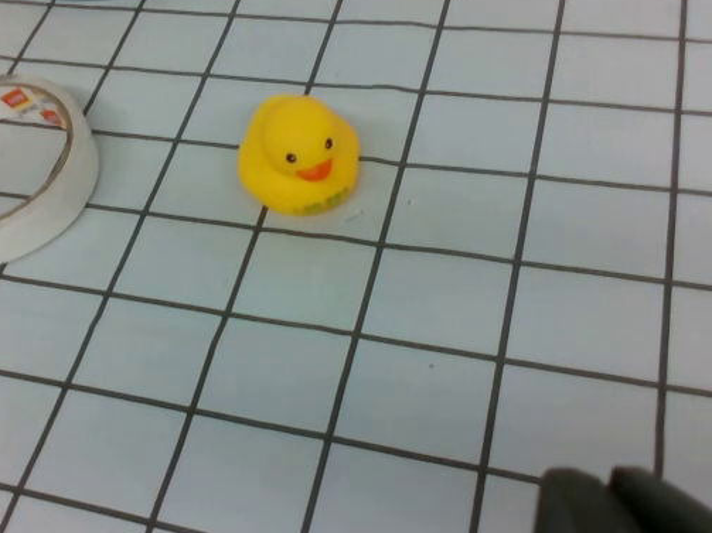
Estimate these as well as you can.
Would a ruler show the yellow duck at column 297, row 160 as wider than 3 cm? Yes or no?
yes
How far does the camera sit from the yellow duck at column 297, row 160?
Estimated at 30.8 cm.
